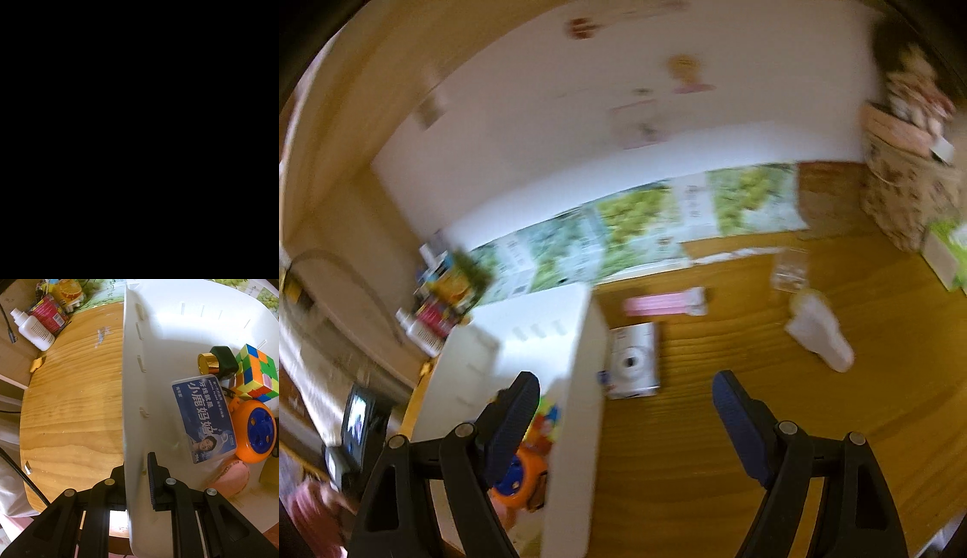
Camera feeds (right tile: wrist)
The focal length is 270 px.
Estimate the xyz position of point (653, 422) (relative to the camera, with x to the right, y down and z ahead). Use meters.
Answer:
(0.028, 0.127, 0.257)

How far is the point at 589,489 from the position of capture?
0.209 meters

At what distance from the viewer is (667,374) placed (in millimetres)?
290

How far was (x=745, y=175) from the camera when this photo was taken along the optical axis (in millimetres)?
368

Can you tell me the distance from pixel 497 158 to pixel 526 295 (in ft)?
0.869

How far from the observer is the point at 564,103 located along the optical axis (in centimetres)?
30.8

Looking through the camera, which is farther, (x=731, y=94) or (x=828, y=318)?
(x=731, y=94)

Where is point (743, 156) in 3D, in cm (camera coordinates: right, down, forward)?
(18.4, -23.1, 34.6)

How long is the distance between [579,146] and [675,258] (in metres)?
0.241

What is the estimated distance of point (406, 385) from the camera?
43.7cm

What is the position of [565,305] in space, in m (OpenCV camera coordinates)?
(-0.079, 0.004, 0.337)

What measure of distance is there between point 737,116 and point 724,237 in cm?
20.7

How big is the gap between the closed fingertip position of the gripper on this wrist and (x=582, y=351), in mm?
136

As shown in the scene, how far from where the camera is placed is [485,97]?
11.26 inches

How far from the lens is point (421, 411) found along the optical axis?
0.259 m

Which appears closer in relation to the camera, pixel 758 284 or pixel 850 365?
pixel 850 365

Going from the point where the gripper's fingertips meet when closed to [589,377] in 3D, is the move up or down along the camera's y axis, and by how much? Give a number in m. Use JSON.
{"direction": "down", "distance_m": 0.041}

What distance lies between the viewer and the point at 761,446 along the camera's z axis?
6.5cm

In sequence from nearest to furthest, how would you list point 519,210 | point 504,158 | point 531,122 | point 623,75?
point 623,75 < point 531,122 < point 504,158 < point 519,210

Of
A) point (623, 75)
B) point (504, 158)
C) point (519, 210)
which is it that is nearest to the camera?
point (623, 75)

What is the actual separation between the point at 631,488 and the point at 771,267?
1.103ft

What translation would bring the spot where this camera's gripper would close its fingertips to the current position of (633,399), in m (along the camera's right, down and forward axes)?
(0.006, 0.073, 0.153)

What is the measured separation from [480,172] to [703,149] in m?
0.392

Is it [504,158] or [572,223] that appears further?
[572,223]

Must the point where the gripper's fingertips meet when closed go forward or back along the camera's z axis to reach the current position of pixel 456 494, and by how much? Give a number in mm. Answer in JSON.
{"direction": "back", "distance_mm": 87}

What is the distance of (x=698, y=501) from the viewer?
0.186 metres

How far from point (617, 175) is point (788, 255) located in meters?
0.289
